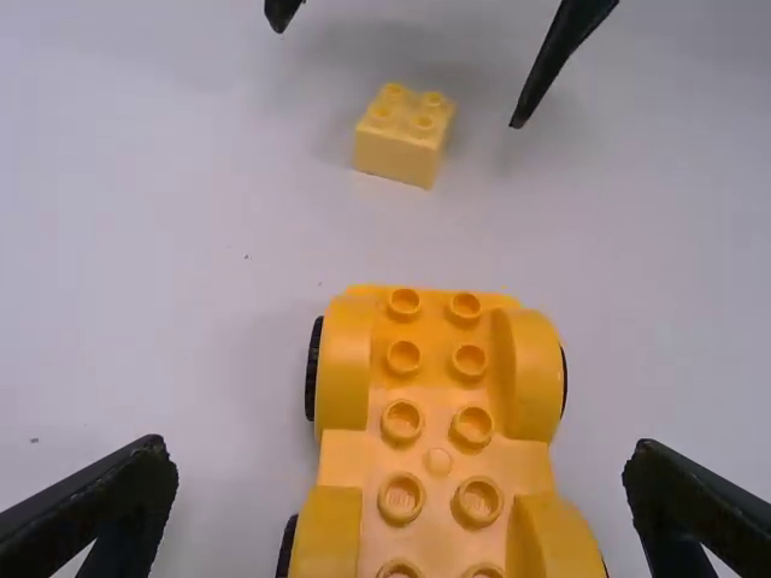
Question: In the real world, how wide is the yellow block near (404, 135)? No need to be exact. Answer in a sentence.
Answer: From the image, the width of the yellow block near (404, 135) is estimated at 3 centimeters.

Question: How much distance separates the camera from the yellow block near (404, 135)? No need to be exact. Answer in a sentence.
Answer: The distance between the lens and the yellow block near (404, 135) is 17 centimeters.

